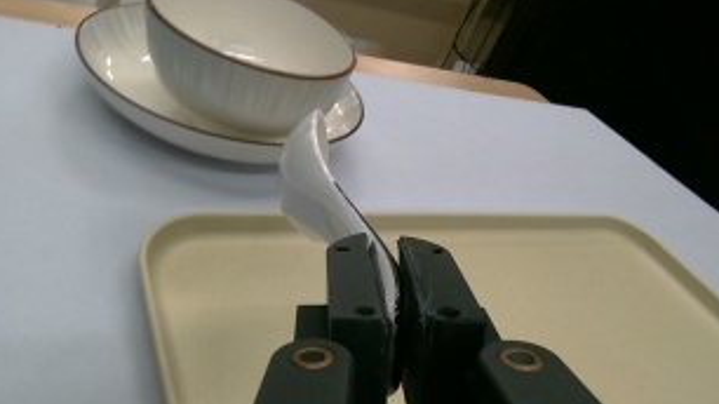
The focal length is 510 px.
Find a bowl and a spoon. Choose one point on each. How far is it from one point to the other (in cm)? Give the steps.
Bowl: pixel (214, 27), depth: about 31.3 cm
Spoon: pixel (325, 217), depth: about 14.9 cm
Offset across the image: about 15.3 cm
Depth offset = 31.3 - 14.9 = 16.4 cm
Distance = sqrt(offset across the image^2 + depth offset^2) = sqrt(15.3^2 + 16.4^2) = 22.4 cm
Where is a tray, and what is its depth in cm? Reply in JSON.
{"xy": [583, 290], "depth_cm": 32.5}
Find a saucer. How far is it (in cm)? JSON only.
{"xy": [111, 38], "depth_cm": 32.2}
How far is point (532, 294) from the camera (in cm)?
30.1
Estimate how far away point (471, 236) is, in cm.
32.3
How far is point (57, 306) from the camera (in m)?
0.197
